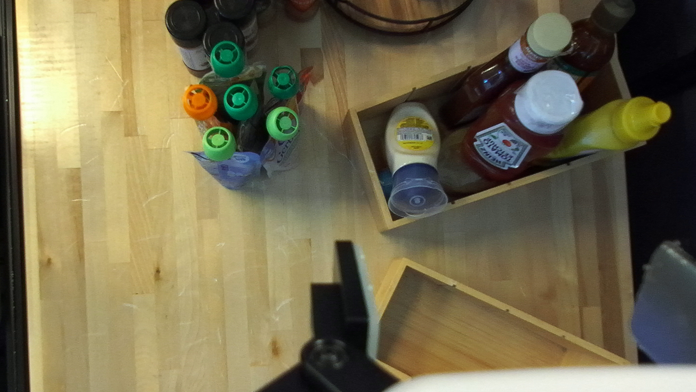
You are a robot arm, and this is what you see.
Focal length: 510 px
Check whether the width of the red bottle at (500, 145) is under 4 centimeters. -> nope
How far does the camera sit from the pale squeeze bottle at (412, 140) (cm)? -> 57.1 centimeters
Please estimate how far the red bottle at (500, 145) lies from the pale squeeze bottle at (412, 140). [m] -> 0.095 meters
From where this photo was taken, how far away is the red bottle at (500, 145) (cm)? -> 52.0 centimeters
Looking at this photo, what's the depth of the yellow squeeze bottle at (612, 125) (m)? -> 0.476 meters
